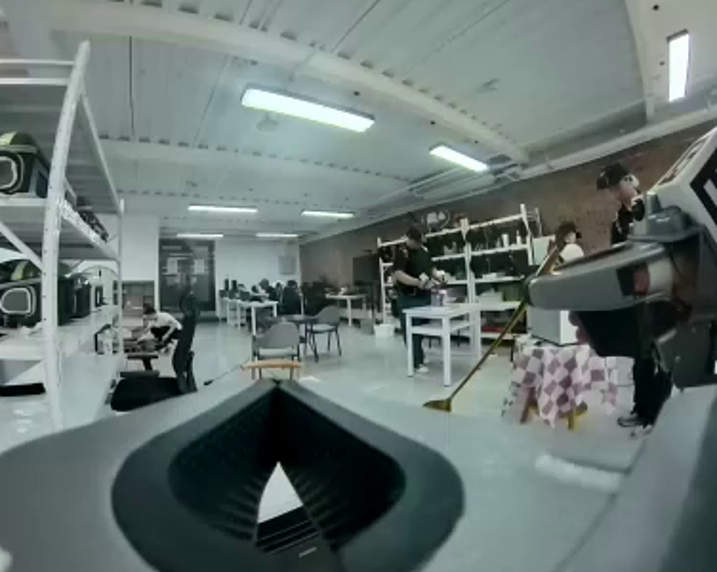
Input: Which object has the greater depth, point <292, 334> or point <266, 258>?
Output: Point <266, 258>
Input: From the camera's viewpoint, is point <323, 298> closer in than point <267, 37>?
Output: No
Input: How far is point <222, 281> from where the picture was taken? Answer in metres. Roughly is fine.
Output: 4.6 metres
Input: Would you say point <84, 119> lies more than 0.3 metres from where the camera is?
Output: Yes
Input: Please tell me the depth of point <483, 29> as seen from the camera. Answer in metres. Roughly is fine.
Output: 1.6 metres
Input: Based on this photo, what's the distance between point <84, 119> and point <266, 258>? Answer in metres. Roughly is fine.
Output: 4.5 metres
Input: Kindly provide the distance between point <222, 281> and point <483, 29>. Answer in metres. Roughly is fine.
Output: 4.9 metres
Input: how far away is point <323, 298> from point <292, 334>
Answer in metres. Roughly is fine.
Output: 2.3 metres
